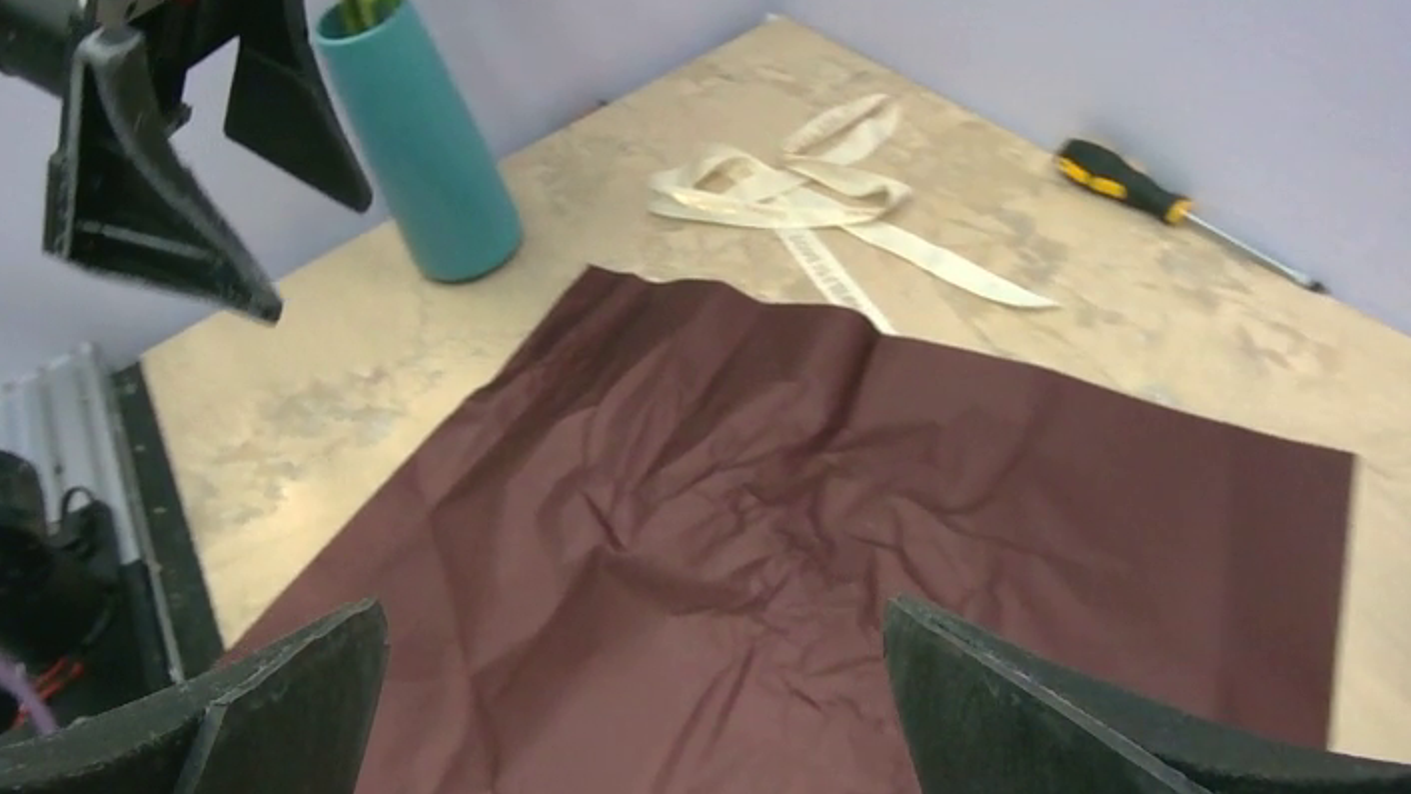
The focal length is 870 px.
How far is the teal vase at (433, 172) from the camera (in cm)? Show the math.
Real size ≈ 20.8 cm
Opposite edges: (361, 33), (486, 272)
Apparent size = √((486 - 361)² + (272 - 33)²) = 270 px
Distance from the camera = focal length × real size / apparent size = 870 × 20.8 / 270 = 67.0 cm
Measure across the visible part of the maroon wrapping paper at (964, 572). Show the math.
Real size ≈ 57.8 cm
Opposite edges: (306, 572), (1342, 572)
Apparent size = 1342 - 306 = 1036 px
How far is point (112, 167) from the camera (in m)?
0.319
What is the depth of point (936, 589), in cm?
47.9
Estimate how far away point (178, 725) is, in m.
0.084
